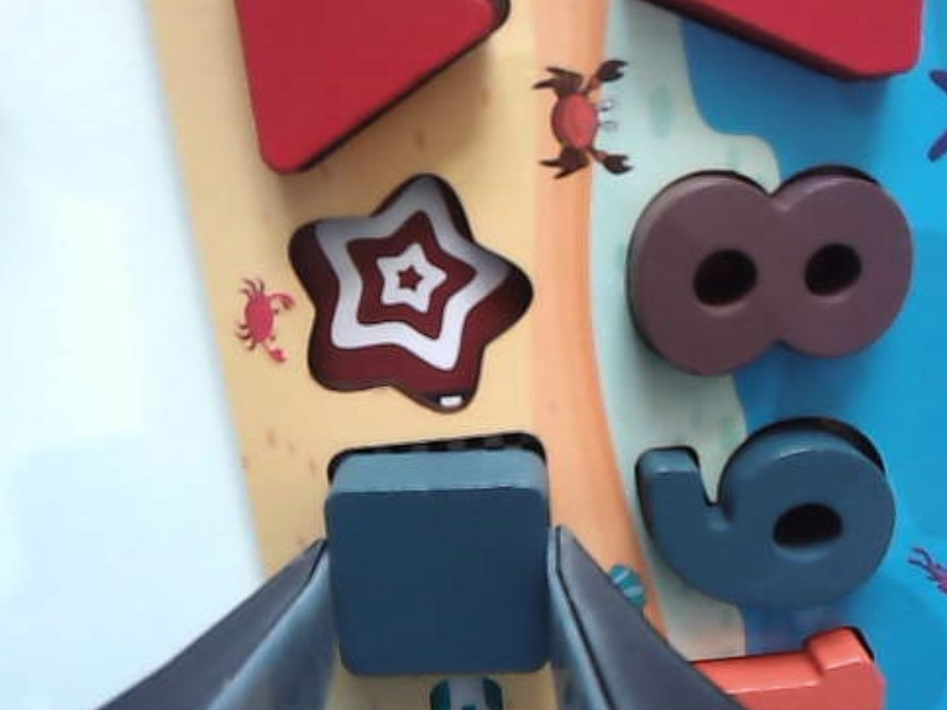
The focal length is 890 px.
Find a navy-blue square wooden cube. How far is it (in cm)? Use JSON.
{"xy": [436, 552], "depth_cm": 11.4}
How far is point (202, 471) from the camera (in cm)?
14.4
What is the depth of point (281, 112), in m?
0.115
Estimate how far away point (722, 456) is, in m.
0.140
